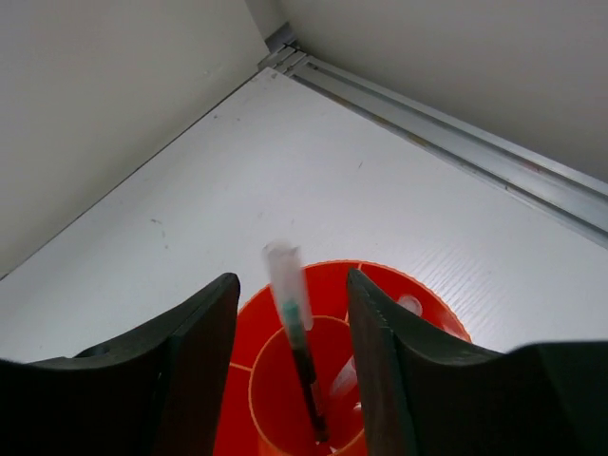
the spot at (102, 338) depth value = 386 mm
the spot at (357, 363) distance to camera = 122 mm
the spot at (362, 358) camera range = 113 mm
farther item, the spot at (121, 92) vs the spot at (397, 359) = the spot at (121, 92)
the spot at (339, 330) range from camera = 187 mm
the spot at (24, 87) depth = 425 mm
